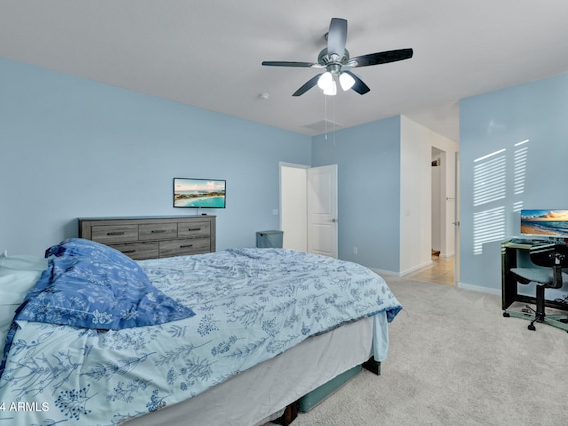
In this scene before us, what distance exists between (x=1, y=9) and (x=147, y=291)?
8.72 ft

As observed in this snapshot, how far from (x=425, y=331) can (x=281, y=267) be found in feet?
5.40

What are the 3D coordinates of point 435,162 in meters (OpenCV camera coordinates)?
(3.77, -1.26, 6.86)

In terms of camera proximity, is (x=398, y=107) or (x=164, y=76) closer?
(x=164, y=76)

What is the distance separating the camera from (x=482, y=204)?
3.82 meters

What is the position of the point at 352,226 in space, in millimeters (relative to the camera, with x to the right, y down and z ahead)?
(1353, 273, 5478)

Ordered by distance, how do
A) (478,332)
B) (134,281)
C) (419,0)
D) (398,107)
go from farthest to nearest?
(398,107) → (478,332) → (419,0) → (134,281)

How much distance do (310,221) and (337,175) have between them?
3.88 feet

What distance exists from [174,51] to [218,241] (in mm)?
2788

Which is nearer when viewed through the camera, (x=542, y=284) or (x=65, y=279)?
(x=65, y=279)

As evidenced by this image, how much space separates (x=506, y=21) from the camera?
7.54 feet

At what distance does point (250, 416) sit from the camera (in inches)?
55.6

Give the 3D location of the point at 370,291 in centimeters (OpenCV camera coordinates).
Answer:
(62, 56, 199)

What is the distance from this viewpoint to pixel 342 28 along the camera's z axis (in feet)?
6.97

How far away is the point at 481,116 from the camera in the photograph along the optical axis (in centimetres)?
382

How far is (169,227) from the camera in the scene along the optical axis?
12.5ft

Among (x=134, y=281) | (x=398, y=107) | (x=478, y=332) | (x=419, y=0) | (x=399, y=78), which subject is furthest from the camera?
(x=398, y=107)

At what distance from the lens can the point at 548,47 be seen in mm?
2663

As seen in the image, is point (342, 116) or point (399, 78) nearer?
point (399, 78)

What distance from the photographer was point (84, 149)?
359 cm

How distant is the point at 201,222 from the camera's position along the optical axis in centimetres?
412

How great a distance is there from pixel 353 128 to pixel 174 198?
11.4 feet

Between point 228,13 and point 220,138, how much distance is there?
2536 mm
